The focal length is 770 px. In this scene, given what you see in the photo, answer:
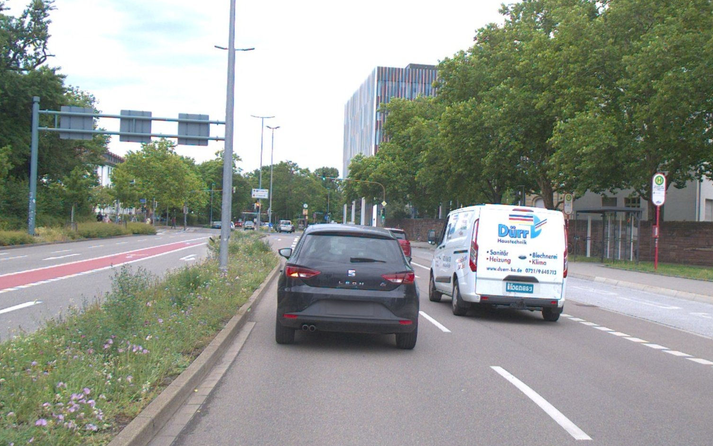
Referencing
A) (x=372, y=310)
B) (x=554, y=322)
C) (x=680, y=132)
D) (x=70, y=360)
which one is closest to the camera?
(x=70, y=360)

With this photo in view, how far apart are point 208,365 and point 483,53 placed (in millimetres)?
51471

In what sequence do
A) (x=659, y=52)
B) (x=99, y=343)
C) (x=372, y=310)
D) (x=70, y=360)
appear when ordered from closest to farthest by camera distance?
1. (x=70, y=360)
2. (x=99, y=343)
3. (x=372, y=310)
4. (x=659, y=52)

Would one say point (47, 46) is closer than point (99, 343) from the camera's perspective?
No

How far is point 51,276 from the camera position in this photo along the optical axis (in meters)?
21.4

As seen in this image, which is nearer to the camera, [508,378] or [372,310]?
[508,378]

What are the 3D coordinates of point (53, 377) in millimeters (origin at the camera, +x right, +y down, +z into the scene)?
(-2229, 1086, 5733)

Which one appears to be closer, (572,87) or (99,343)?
(99,343)

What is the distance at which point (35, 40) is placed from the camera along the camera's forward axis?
55860mm

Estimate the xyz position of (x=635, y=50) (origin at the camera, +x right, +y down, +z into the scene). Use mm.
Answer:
(14676, -8644, 39731)

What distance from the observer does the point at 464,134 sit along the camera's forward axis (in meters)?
49.6

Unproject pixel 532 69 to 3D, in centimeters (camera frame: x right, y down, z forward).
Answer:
(1077, -894, 4642)

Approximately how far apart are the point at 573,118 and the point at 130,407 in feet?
124

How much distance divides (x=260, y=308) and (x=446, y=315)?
3.28 m

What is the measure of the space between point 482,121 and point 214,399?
146ft

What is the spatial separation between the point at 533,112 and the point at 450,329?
127 feet

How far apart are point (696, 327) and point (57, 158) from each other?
6273 cm

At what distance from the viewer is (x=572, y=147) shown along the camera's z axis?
4024cm

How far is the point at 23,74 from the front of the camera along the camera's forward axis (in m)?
53.2

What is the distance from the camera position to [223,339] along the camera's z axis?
8809mm

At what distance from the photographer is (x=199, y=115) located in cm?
4566

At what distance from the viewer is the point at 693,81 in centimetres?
3457

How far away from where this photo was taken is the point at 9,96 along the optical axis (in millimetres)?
53686
